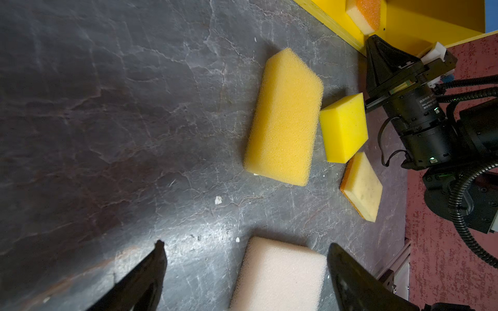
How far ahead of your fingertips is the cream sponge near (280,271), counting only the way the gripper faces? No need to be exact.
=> About 4 centimeters, forward only.
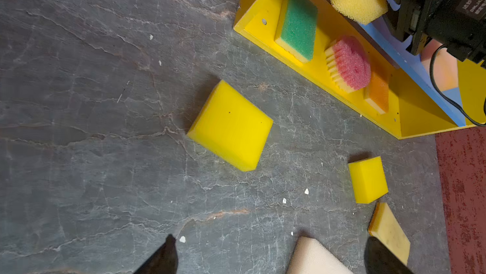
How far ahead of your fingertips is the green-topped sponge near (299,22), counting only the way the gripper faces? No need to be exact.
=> About 35 centimeters, forward only.
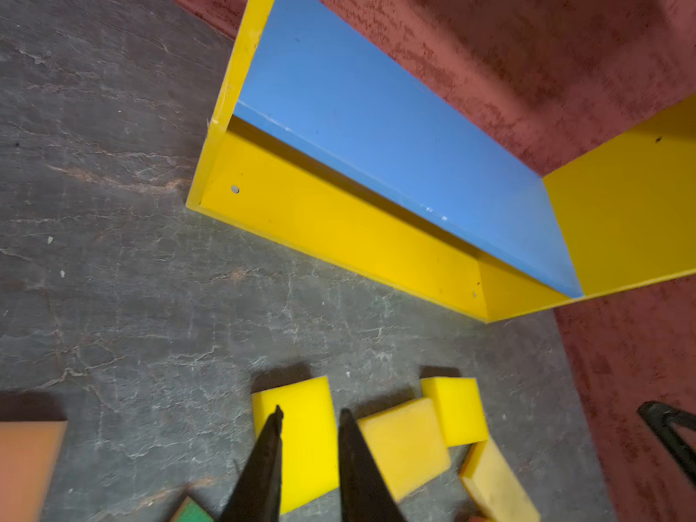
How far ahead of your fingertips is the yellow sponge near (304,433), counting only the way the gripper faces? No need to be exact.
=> About 11 centimeters, forward only.
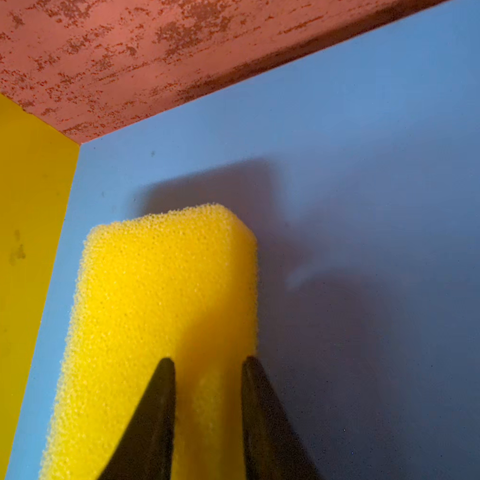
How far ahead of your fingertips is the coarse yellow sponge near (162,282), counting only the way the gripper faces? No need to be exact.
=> About 2 centimeters, forward only.
